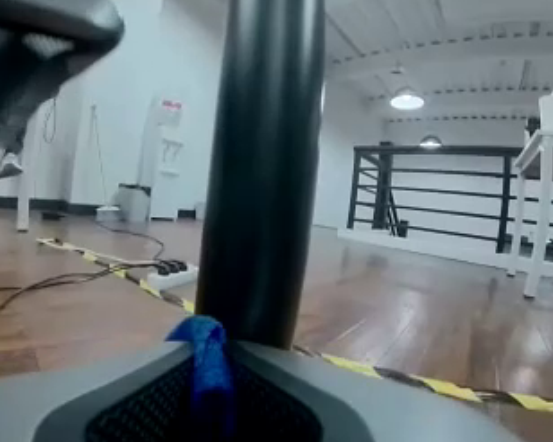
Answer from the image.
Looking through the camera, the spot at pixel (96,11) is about nine centimetres away.
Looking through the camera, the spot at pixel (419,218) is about five hundred ninety-one centimetres away.
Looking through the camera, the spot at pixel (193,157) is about two hundred seventy-six centimetres away.
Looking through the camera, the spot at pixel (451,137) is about six hundred twenty-seven centimetres away.
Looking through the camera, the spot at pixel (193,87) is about two hundred sixty-two centimetres away.
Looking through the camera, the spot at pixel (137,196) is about one hundred eighty-eight centimetres away.
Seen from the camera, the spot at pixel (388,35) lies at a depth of three hundred sixty-three centimetres.
